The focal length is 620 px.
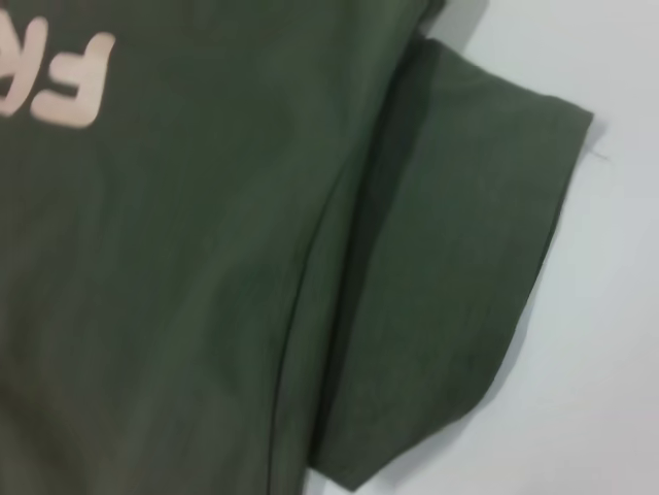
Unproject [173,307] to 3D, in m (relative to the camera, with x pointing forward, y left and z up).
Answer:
(0.279, 0.072, -0.026)

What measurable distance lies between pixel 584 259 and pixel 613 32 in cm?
11.1

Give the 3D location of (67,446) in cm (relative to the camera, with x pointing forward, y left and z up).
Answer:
(27.0, 11.5, -8.4)

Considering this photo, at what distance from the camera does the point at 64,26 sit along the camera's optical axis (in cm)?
32.6

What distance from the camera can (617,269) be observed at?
0.26 meters

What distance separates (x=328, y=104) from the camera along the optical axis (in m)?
0.30

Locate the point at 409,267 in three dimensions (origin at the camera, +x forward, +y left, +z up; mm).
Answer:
(273, -32, -8)

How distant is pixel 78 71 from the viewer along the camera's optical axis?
1.042 ft

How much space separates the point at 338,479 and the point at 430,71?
18.7 cm

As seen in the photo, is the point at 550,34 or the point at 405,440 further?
the point at 550,34

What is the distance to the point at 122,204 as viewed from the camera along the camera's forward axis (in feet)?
0.97

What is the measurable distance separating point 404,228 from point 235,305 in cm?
8.2

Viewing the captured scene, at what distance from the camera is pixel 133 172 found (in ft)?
0.98

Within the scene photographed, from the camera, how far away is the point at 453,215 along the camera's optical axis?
0.908 ft

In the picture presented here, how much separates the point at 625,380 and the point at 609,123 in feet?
0.37

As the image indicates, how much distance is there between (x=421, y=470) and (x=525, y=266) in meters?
0.10

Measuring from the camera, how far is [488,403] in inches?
10.08

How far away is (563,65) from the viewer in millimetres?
291

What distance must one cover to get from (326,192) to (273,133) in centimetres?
4.0
